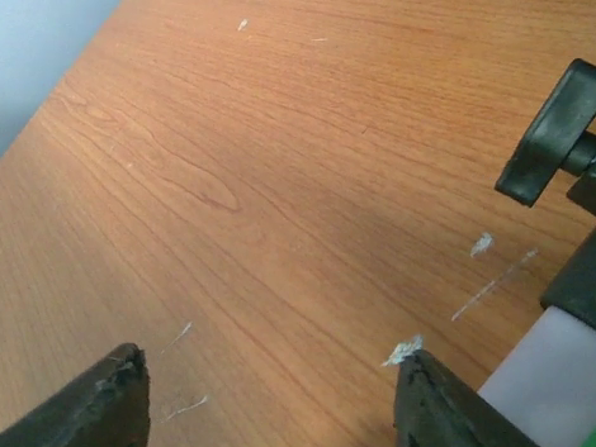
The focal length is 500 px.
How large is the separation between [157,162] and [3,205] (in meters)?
0.188

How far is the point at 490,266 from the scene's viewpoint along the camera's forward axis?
5.62 inches

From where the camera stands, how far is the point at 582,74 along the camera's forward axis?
4.41 inches

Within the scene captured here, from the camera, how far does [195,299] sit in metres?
0.204

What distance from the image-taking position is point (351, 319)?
16.0 centimetres

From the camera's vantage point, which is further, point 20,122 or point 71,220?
point 20,122

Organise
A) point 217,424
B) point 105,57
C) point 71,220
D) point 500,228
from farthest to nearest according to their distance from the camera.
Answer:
1. point 105,57
2. point 71,220
3. point 217,424
4. point 500,228

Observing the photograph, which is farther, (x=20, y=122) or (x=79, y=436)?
(x=20, y=122)

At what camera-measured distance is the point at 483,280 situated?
14.2cm

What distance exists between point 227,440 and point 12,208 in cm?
28.6

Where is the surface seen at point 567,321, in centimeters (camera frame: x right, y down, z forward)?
(5.2, 1.9, 9.9)

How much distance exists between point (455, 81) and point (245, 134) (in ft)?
0.328

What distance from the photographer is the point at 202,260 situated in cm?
21.3

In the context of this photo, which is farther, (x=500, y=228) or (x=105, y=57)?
(x=105, y=57)

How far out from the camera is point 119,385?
3.06 inches

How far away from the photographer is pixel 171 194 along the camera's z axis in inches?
9.78

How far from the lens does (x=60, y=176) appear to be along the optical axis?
0.337 metres

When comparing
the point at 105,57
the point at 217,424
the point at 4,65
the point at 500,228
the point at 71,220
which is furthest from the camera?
the point at 4,65

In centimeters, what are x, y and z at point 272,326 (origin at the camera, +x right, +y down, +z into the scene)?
(-0.9, 3.6, 17.7)

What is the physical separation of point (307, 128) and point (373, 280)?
8.0cm

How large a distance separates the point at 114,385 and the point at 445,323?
9.7 centimetres

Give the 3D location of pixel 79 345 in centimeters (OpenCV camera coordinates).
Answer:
(-10.6, 5.9, 23.6)

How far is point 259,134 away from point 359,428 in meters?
0.136
